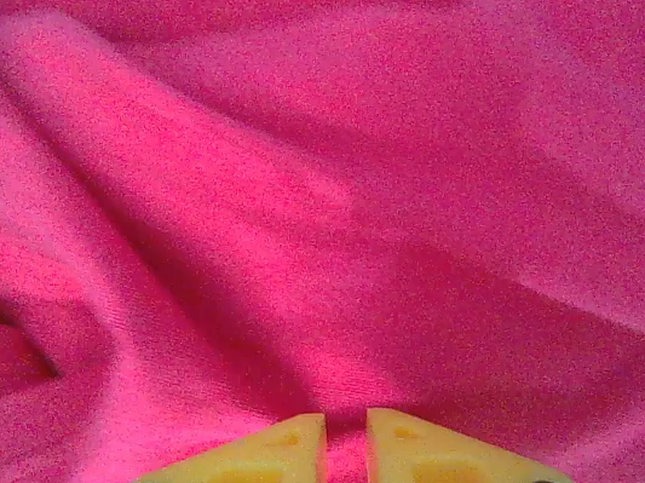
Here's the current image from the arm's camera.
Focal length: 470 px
The camera is separated from pixel 81,312 by 11.6 centimeters.
Weighing pixel 124,168 against pixel 627,239 for camera distance, the nearer is pixel 627,239.
The image puts pixel 42,132 at a depth of 10.6 centimeters.
The distance between the lens and pixel 284,312 is 9.6 centimeters.
The actual distance between pixel 140,240 and pixel 284,312 is close to 3.8 centimeters.
